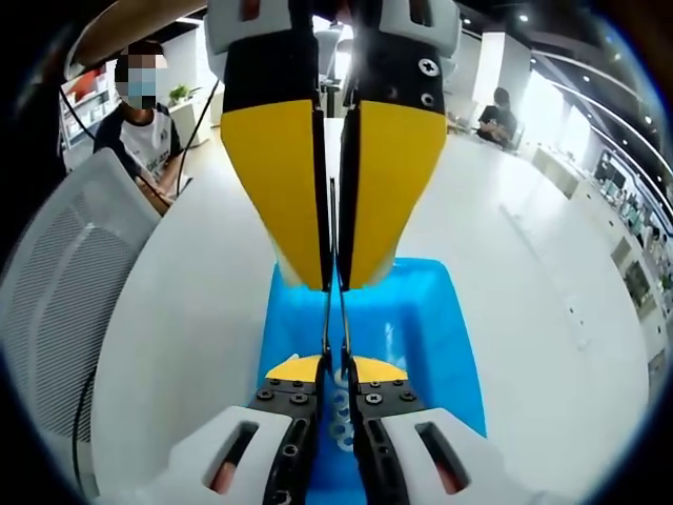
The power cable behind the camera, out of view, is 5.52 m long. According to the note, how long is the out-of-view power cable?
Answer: 5.52 m
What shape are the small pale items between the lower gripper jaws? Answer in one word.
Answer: Rings
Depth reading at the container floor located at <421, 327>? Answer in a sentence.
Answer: The container floor located at <421, 327> lies at roughly 16.4 cm from the camera.
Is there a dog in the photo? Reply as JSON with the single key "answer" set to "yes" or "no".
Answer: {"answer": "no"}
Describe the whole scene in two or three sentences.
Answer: A fisheye view looks past yellow-tipped gripper jaws at a blue container with small pale rings in it, resting on a white table. A mesh-backed chair stands on the left, and two people can be seen in the background. The setting looks like a bright office or lab with ceiling lights.
